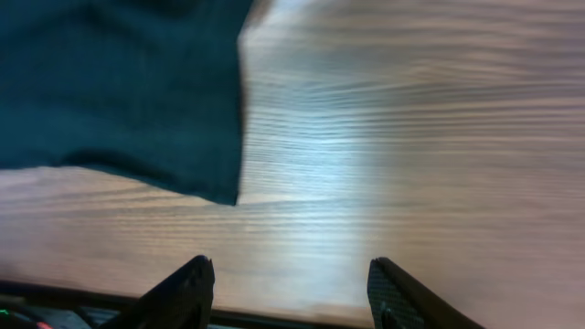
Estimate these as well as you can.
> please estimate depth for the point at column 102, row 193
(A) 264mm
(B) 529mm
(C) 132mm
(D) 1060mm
A
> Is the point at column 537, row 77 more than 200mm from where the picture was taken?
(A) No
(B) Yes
A
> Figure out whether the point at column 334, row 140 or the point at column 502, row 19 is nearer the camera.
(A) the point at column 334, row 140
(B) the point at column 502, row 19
B
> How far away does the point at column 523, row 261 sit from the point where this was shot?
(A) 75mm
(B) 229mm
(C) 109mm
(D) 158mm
B
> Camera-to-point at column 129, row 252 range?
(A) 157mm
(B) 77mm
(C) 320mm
C
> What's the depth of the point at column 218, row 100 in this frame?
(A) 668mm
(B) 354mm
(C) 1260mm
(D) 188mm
D
